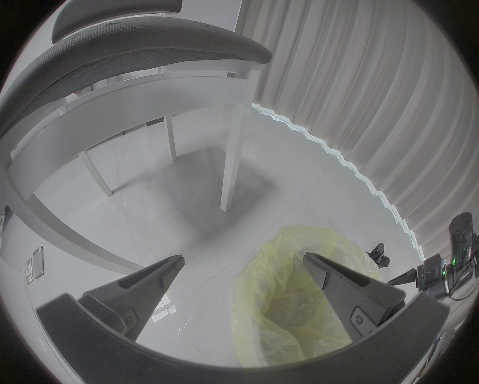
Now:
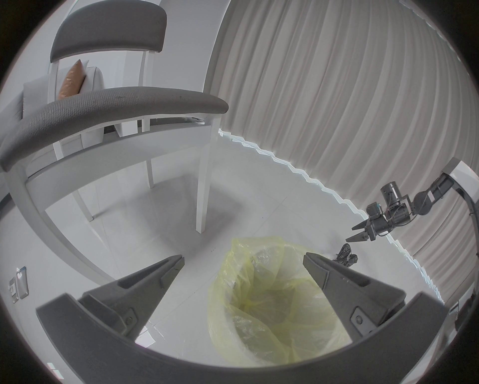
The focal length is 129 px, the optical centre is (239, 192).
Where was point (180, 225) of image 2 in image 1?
[203, 202]
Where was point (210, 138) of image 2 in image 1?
[244, 96]
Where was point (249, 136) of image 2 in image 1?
[280, 109]
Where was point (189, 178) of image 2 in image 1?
[214, 151]
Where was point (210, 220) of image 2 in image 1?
[236, 198]
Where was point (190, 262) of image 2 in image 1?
[211, 243]
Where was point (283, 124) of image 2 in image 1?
[319, 98]
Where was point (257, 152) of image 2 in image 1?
[289, 127]
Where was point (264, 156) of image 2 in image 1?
[296, 132]
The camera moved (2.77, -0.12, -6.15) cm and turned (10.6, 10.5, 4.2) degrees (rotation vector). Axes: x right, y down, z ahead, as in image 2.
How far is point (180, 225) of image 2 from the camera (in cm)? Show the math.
Match in image 1: (203, 202)
Lens distortion: too large to triangulate
Depth ≈ 47.9 cm
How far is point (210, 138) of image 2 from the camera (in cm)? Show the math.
Match in image 1: (244, 96)
Lens distortion: too large to triangulate
Depth ≈ 26.4 cm
